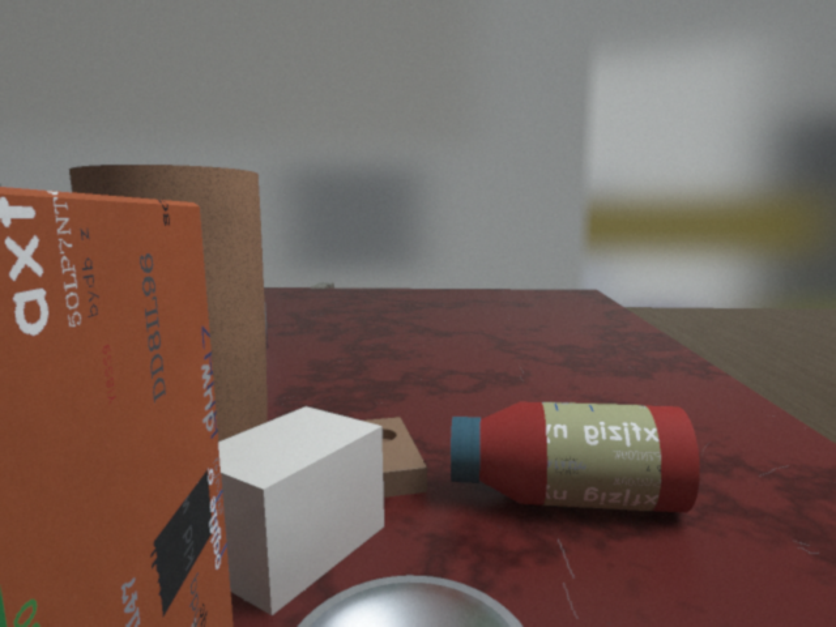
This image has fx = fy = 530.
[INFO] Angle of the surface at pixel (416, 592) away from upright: 41°
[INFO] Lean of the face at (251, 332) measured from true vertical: 1°
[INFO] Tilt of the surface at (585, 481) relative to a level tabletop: 86°
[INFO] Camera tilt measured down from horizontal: 10°
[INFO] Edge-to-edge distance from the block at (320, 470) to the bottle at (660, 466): 3.2 centimeters
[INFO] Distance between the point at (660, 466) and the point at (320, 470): 13.7 centimeters
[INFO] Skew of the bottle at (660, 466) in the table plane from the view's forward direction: 83°
